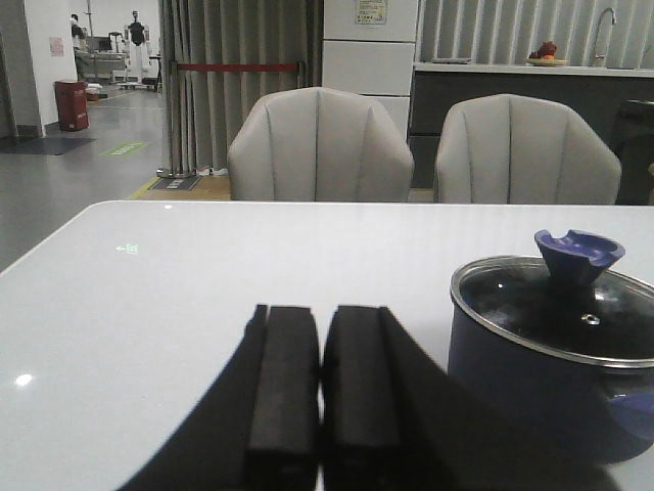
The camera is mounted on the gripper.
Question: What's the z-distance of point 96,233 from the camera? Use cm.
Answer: 73.0 centimeters.

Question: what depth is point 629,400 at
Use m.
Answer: 0.294 meters.

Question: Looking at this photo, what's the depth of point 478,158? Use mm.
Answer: 1371 millimeters.

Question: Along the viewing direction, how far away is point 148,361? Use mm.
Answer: 446 millimeters.

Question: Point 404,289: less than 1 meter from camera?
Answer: Yes.

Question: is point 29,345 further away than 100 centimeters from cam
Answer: No.

